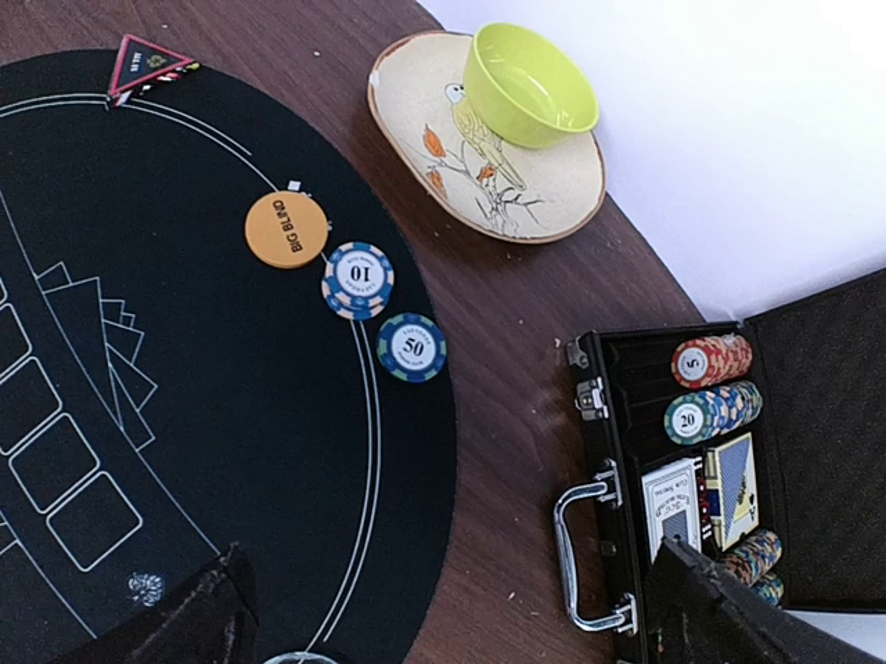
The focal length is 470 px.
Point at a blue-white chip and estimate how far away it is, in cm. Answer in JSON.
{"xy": [410, 346], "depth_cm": 26.4}
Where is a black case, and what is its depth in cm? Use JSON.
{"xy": [820, 346], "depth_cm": 32.2}
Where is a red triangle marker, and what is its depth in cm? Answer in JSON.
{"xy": [143, 61], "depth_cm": 22.9}
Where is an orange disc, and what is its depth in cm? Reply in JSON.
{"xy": [287, 227], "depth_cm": 25.4}
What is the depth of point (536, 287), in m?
0.33
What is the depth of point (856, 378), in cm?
29.1
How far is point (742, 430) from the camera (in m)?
0.36
